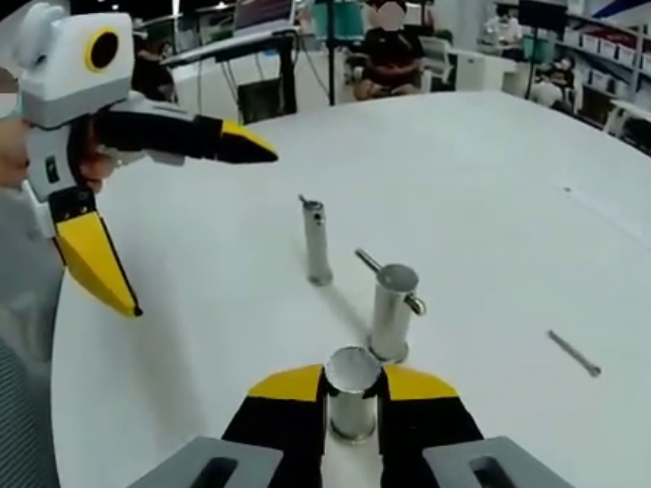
Q1. please estimate depth for the point at (238, 249)
Answer in centimeters.
A1. 25.9 centimeters

Q2. Is it the case that the point at (144, 213) lies farther from the camera than the point at (101, 354)? (yes/no)
A2. Yes

Q3. Could you estimate how far the point at (128, 410) is from the camera (centimeters)?
A3. 14.2 centimeters

Q4. I want to know how far the point at (520, 353) is from the camera. Answer in centimeters.
A4. 16.1 centimeters

Q5. Report the depth value at the point at (474, 37). Answer in centimeters.
A5. 401.6 centimeters

Q6. If you measured straight from the point at (520, 353) to the point at (128, 410) with a ruler, what would you get (centimeters)?
A6. 24.8 centimeters

